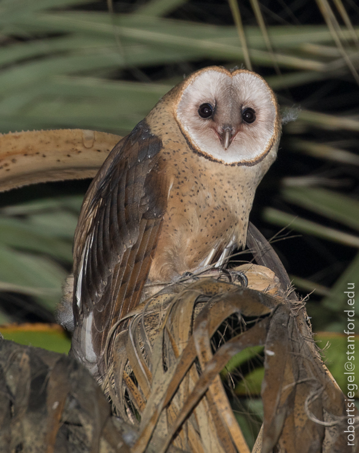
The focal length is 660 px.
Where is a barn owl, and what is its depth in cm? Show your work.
Location: (170, 198)
Edge pixels: (71, 350), (258, 76)
Size in pixels = √((258 - 71)² + (350 - 76)²) = 332 px
True size ≈ 33.0 cm
Depth = focal length · true size / size in pixels = 660 · 33.0 / 332 = 65.6 cm
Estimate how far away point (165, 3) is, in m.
0.77
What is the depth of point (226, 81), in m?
0.66
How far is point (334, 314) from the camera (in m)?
0.72
